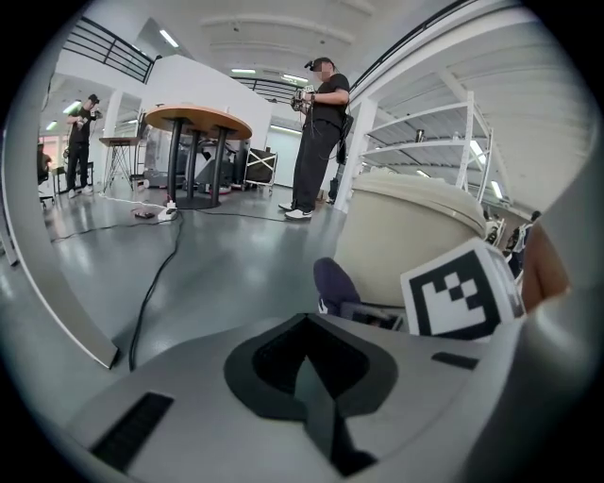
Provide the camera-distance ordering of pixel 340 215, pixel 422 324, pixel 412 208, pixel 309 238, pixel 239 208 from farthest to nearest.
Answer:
1. pixel 340 215
2. pixel 239 208
3. pixel 309 238
4. pixel 412 208
5. pixel 422 324

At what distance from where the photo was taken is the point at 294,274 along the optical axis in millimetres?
579

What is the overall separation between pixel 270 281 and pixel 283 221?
82.3 centimetres

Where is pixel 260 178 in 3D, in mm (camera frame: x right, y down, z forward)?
(-779, -1161, 2391)

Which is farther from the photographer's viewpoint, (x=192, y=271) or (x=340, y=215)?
(x=340, y=215)

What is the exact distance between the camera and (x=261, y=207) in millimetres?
1554

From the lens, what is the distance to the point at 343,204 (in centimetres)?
267.6

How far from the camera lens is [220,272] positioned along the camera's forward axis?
468 millimetres

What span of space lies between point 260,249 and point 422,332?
690mm

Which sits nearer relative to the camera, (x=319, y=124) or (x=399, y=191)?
(x=399, y=191)

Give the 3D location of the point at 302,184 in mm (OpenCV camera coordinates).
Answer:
(-7, -575, 1340)

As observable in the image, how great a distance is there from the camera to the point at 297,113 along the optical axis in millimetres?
3659

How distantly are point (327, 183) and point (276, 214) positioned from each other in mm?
4937

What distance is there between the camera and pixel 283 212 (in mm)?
1521

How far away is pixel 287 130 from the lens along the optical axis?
4444mm

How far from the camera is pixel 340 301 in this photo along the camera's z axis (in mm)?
207

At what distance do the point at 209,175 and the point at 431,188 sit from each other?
2.13 meters

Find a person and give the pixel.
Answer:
(316,141)

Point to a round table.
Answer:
(198, 122)
